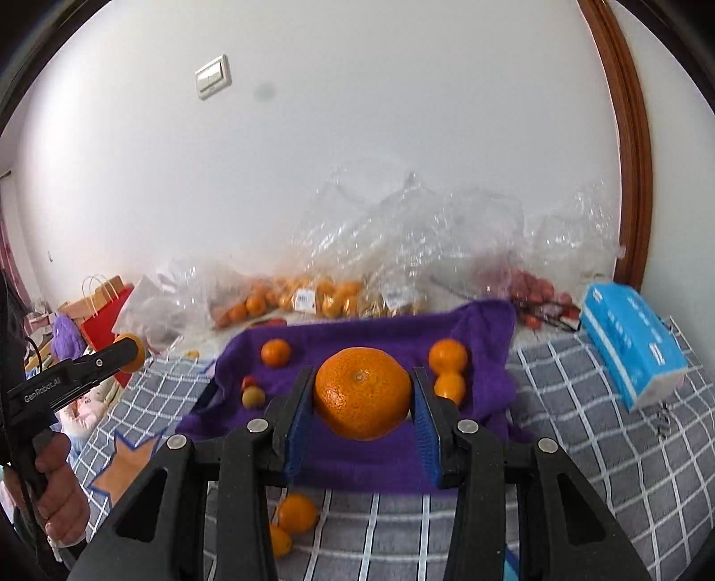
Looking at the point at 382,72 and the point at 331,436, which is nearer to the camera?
the point at 331,436

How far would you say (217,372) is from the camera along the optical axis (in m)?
0.319

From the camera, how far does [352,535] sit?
0.161m

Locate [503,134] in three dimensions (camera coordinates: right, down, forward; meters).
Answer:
(0.233, -0.281, 0.347)

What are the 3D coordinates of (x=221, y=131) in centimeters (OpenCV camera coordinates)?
(-28.7, -35.3, 42.4)

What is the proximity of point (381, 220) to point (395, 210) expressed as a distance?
0.027m

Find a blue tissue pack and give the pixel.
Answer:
[635,349]

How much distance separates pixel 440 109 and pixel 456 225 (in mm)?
252

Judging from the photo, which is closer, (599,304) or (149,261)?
(599,304)

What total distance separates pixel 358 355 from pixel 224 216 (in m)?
0.550

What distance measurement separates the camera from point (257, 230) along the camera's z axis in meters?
0.526

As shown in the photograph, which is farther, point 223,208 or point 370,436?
point 223,208

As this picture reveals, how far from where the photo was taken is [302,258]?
459mm

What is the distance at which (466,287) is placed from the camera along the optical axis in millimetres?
358

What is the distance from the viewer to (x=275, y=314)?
0.502 m

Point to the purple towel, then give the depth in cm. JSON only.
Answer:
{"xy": [371, 456], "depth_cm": 22.4}

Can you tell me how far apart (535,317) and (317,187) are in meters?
0.412

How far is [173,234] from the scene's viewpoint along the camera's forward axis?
573 mm

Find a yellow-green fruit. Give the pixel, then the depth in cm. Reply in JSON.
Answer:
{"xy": [253, 397], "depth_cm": 29.0}

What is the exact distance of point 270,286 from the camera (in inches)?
20.81

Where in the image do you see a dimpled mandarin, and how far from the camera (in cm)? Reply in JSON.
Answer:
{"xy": [363, 392], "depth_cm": 9.8}
